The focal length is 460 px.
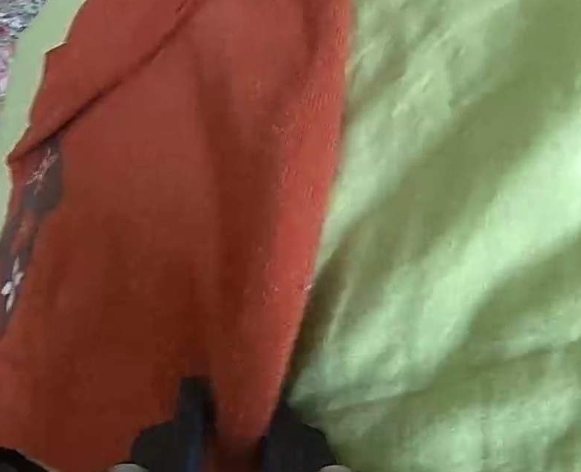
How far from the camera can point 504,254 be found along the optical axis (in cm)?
9.3

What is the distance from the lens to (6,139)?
67.9 centimetres

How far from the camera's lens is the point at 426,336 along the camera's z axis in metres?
0.10

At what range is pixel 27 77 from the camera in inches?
26.32

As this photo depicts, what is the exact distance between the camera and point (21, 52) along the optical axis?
0.73 m

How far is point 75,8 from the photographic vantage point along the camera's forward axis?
575 mm

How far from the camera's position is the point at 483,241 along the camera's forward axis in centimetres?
9.5
